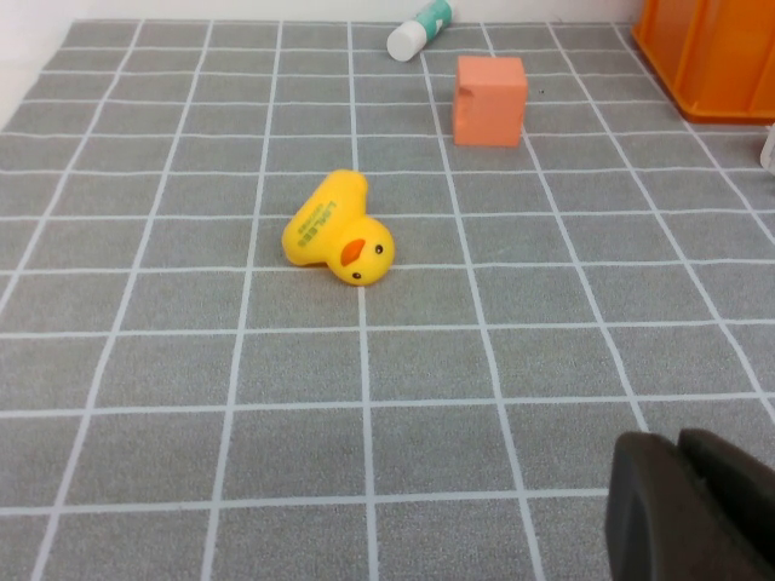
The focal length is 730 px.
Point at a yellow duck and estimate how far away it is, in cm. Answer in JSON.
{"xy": [332, 233], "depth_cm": 30.5}
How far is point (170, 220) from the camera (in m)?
0.352
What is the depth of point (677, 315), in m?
0.308
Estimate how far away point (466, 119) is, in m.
0.400
